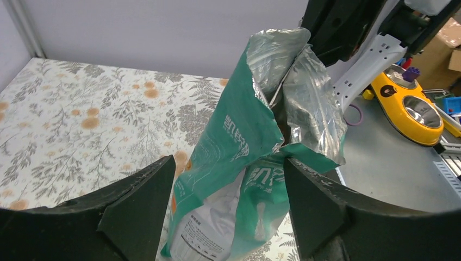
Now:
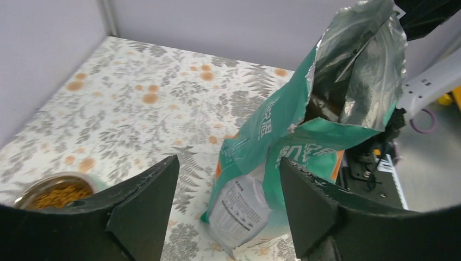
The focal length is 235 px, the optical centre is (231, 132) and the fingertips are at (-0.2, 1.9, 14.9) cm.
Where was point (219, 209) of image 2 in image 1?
[180, 243]
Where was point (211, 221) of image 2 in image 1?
[173, 255]
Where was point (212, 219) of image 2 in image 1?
[173, 253]
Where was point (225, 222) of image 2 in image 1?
[187, 255]
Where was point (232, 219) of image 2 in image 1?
[194, 252]
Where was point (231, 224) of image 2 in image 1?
[194, 256]
